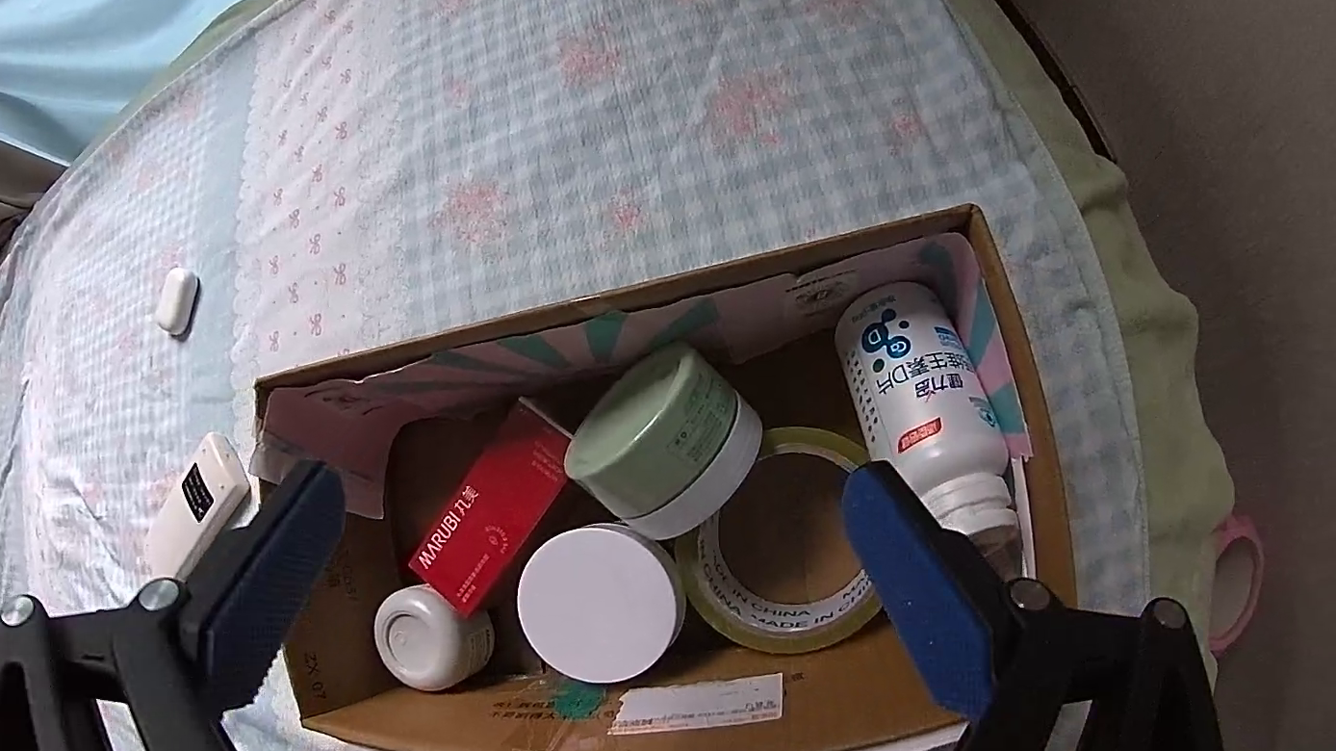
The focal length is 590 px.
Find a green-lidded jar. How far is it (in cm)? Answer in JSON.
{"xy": [666, 441], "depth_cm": 19.3}
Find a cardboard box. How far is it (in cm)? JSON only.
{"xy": [637, 730], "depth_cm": 17.4}
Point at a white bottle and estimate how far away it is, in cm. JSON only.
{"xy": [921, 393], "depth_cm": 17.1}
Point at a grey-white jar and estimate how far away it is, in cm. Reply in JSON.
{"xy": [427, 635], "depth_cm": 23.9}
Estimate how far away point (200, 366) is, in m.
0.41
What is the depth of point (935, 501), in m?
0.16
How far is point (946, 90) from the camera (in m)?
0.27
